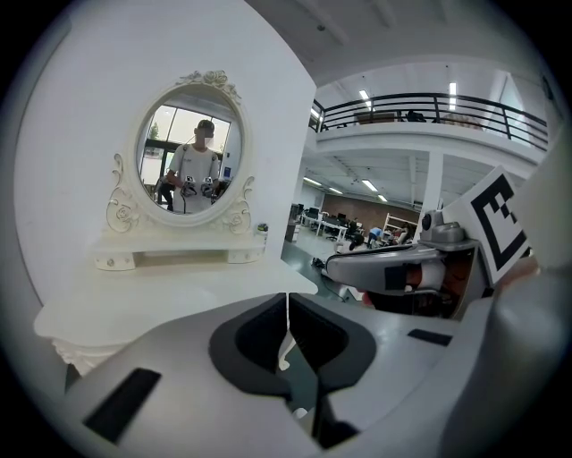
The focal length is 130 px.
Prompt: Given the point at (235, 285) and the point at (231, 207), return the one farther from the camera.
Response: It would be the point at (231, 207).

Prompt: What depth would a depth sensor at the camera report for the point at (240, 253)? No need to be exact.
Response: I'd estimate 0.59 metres.

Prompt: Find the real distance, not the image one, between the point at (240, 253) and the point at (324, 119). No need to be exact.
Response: About 3.80 metres, straight-line.

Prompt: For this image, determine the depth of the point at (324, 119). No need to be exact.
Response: 2.77 metres from the camera.

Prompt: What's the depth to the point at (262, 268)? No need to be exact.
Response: The camera is 0.61 metres from the point at (262, 268).

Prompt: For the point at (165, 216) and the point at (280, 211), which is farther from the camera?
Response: Probably the point at (280, 211).

